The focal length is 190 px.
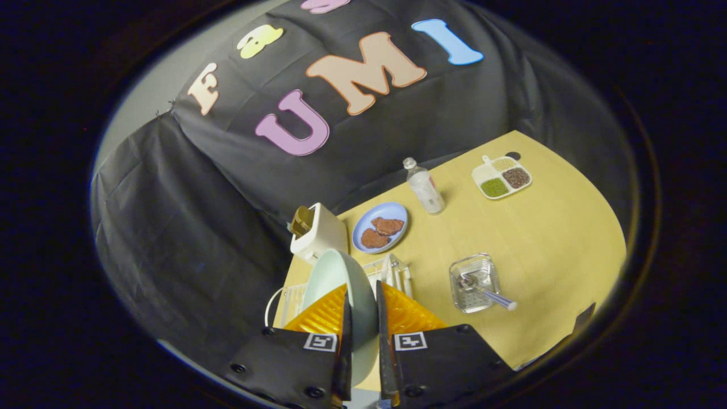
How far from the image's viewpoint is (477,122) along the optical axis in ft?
1.815

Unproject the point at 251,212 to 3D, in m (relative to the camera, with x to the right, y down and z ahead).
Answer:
(-0.581, 0.005, 0.791)

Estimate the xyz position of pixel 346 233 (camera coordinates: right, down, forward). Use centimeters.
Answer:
(-7.6, 8.5, 63.9)

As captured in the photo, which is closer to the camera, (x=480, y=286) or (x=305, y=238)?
(x=480, y=286)

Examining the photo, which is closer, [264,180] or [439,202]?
[439,202]

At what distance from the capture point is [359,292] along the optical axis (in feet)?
0.371

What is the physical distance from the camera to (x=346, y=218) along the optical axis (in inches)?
30.38

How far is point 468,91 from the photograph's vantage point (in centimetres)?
46.4

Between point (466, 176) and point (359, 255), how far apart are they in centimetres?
45.3

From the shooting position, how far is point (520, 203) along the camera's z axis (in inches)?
14.15

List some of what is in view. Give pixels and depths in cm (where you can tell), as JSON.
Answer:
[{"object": "pale green plate", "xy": [337, 278]}, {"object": "basket", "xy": [474, 282], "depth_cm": 30.5}, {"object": "white dish rack", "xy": [392, 272]}]

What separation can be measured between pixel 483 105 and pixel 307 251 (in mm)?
868

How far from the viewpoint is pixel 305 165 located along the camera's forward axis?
2.578 feet

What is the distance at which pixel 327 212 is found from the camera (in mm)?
627

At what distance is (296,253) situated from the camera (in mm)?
543

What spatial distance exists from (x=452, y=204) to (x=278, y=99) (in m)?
0.768

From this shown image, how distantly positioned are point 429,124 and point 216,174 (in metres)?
0.984

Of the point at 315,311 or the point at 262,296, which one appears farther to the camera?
the point at 262,296
